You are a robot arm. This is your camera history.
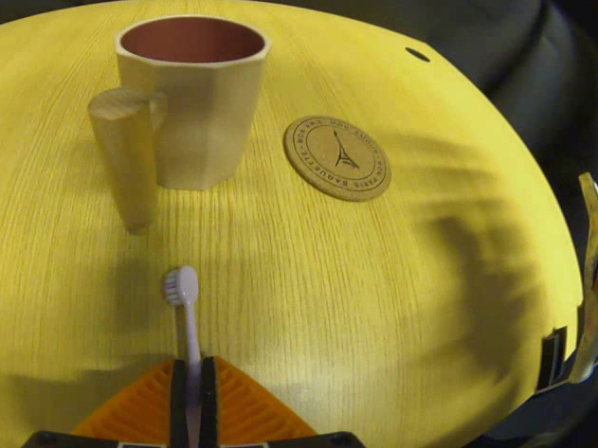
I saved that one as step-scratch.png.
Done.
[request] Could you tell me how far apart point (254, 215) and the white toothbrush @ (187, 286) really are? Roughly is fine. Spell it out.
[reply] seven centimetres
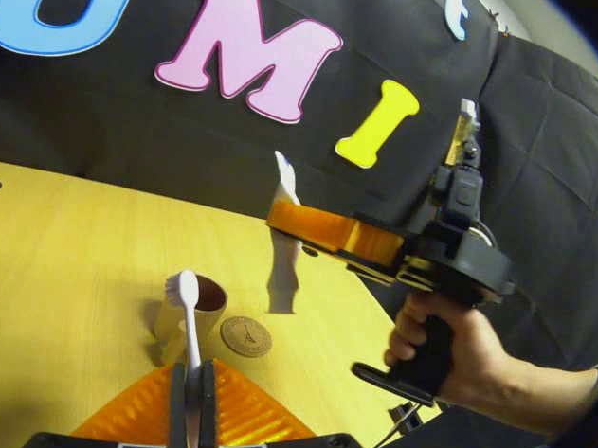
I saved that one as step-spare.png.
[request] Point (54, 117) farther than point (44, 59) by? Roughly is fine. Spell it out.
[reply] ten centimetres
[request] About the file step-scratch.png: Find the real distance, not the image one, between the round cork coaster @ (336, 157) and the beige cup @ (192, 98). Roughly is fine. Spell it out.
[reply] fourteen centimetres
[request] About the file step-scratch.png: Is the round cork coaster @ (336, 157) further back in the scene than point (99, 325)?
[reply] yes
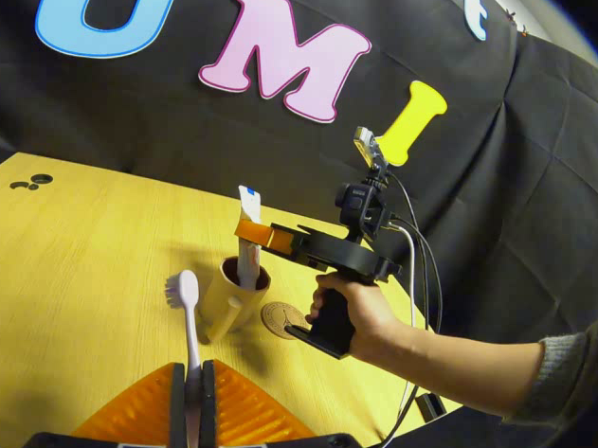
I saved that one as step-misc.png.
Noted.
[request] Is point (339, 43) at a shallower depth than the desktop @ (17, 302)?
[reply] no
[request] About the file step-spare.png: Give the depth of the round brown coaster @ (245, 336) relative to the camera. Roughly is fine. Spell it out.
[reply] forty-five centimetres
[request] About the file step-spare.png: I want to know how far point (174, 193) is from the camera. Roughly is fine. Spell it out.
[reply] sixty-nine centimetres
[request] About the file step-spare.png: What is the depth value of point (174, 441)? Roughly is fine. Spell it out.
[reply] six centimetres
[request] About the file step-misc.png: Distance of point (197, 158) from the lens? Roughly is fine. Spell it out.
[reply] sixty-nine centimetres
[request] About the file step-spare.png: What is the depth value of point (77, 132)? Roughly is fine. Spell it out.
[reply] forty-nine centimetres
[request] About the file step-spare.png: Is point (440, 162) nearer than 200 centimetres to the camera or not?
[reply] yes
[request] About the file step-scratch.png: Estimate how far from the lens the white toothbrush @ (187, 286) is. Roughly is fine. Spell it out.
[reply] fourteen centimetres
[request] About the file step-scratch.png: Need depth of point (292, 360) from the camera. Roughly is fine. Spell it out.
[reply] fifteen centimetres
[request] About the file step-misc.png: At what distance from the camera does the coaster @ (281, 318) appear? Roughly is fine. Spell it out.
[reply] fifty centimetres
